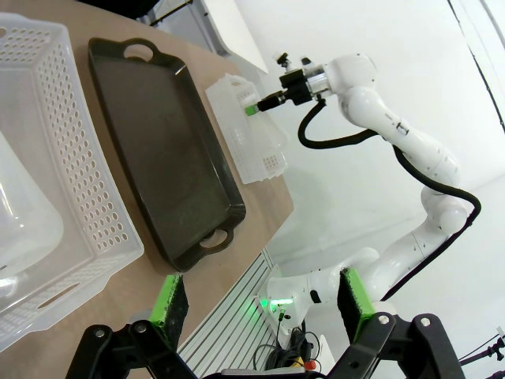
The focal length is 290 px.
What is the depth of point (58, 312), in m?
0.170
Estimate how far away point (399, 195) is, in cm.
161.5
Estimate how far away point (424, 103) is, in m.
1.387
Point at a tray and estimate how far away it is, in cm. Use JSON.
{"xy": [185, 189], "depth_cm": 49.8}
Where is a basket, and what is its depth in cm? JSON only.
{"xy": [251, 158], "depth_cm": 71.8}
